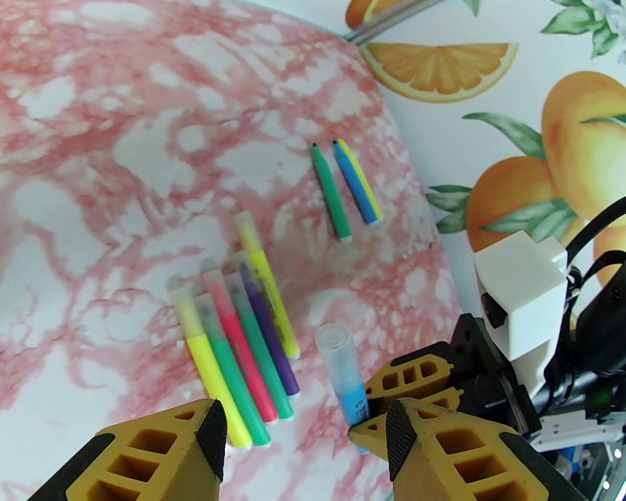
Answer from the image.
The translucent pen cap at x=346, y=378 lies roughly 0.054 metres from the fingertips.
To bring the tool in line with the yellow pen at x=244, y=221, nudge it left.
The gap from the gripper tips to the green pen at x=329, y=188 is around 0.304 metres.
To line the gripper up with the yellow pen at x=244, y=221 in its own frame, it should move 0.036 metres to the left and 0.020 metres down.
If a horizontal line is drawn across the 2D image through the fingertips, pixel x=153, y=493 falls below it.
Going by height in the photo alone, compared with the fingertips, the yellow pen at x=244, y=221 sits higher.
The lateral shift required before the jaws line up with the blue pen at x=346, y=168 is 0.074 metres to the right.
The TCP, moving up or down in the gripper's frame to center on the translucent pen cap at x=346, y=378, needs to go 0.030 metres down.
